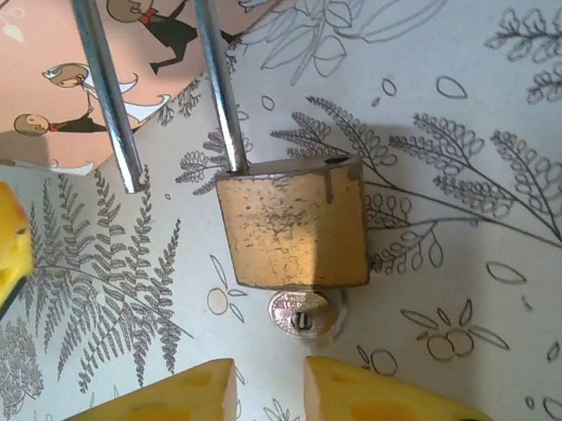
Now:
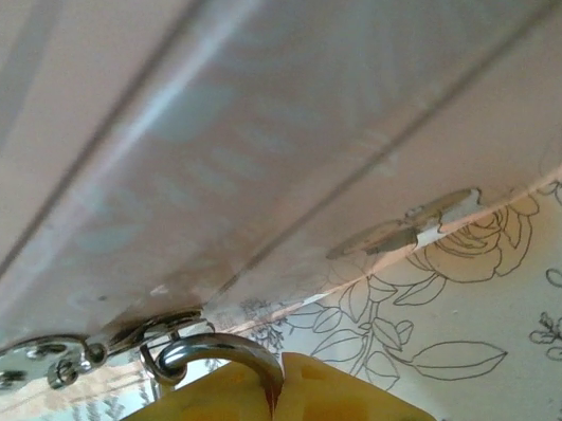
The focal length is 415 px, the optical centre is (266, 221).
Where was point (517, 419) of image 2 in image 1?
[456, 51]
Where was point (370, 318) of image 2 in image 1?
[324, 6]
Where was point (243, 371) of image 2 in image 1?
on the gripper
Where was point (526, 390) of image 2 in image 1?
[469, 18]
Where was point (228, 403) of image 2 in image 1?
on the gripper
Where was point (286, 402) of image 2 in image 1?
on the gripper
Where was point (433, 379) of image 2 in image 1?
[379, 42]
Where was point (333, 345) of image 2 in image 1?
[285, 47]
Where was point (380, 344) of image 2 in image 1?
[331, 28]
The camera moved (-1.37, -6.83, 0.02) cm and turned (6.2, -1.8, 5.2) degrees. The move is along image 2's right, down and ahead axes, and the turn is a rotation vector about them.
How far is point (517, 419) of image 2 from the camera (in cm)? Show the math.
Match in image 1: (456, 51)
Lens distortion: small
Corrected for the turn = (456, 51) rotated by (-6.2, 1.8, -5.2) degrees = (450, 83)
Shift in y = 83 - 419 = -336 px
Pixels from centre = 83 - 221 = -138 px
Depth = (focal length * move down - pixels from centre * move ahead) / shift = (415 * (-6.83) - (-138) * 0.02) / (-336) = (-2834.45 - (-2.76)) / (-336) = -2831.69 / (-336) = 8.4 cm
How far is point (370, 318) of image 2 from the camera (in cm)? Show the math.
Match in image 1: (324, 6)
Lens distortion: small
Corrected for the turn = (324, 6) rotated by (-6.2, 1.8, -5.2) degrees = (317, 55)
Shift in y = 55 - 318 = -263 px
Pixels from centre = 55 - 221 = -166 px
Depth = (focal length * move down - pixels from centre * move ahead) / shift = (415 * (-6.83) - (-166) * 0.02) / (-263) = (-2834.45 - (-3.32)) / (-263) = -2831.13 / (-263) = 10.8 cm
